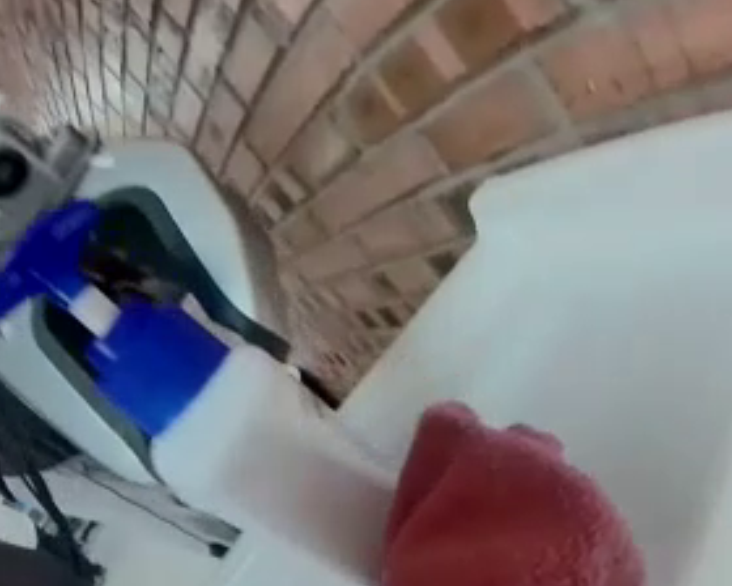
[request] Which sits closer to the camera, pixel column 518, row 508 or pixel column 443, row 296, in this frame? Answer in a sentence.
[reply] Pixel column 518, row 508 is nearer the lens.
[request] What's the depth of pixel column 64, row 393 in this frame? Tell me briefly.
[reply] 0.108 m from the camera.
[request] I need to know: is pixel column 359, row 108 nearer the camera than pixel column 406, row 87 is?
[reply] No
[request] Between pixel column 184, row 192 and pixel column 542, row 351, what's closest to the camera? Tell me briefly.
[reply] Pixel column 184, row 192, by the look of it.
